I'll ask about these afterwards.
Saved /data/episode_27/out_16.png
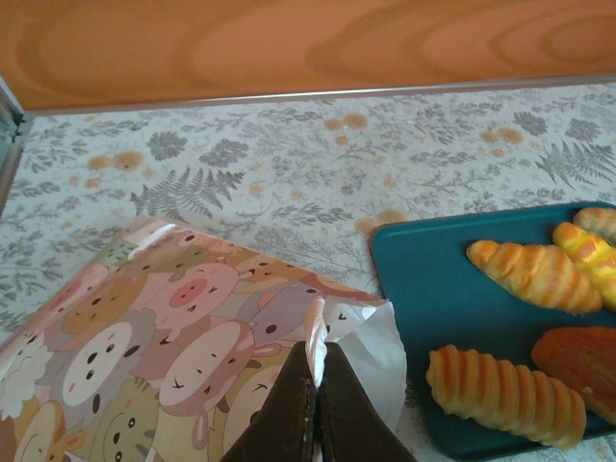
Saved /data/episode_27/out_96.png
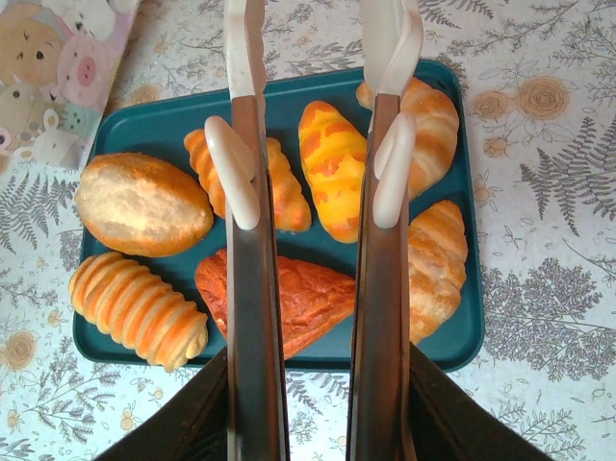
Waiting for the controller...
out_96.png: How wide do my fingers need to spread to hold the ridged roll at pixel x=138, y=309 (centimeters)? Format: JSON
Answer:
{"value_cm": 6.3}
